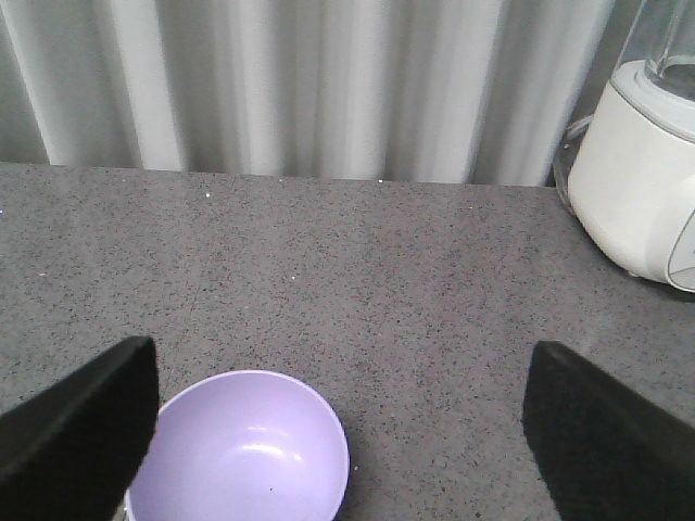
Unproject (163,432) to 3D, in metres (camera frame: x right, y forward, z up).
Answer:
(-0.121, 0.358, -0.125)

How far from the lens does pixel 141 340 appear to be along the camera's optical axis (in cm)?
11.2

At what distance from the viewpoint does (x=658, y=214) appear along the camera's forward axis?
0.50 metres

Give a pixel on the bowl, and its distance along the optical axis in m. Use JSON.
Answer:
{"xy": [244, 456], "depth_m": 0.382}

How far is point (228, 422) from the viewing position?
386mm

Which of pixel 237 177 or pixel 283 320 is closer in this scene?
pixel 283 320

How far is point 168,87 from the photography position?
2.049 feet

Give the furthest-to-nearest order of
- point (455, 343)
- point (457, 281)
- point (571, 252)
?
1. point (571, 252)
2. point (457, 281)
3. point (455, 343)

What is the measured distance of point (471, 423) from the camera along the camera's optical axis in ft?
1.41

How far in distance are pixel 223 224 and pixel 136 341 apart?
514 mm

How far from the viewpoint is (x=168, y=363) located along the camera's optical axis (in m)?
0.46

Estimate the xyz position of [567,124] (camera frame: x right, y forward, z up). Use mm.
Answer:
(270, 665, 147)

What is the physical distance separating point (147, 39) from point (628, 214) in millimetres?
534

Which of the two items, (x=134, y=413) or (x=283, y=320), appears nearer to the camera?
(x=134, y=413)

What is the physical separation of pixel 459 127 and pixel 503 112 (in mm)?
76

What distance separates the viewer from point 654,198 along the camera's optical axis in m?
0.50

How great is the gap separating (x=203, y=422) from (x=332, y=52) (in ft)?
1.43

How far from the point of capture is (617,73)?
0.56 meters
